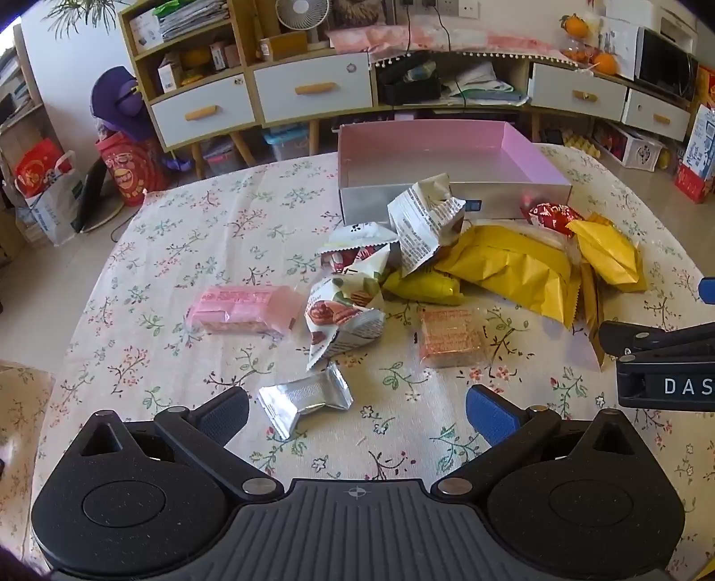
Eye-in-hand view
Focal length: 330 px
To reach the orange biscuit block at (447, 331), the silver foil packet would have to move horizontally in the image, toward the right.
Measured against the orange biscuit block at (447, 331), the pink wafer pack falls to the left in the image.
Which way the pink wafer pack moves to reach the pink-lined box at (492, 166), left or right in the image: right.
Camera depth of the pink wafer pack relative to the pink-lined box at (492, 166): closer.
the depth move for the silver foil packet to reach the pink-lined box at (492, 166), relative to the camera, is farther
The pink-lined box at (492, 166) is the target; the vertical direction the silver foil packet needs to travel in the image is up.
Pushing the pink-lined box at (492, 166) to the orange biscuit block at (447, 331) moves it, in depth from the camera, closer
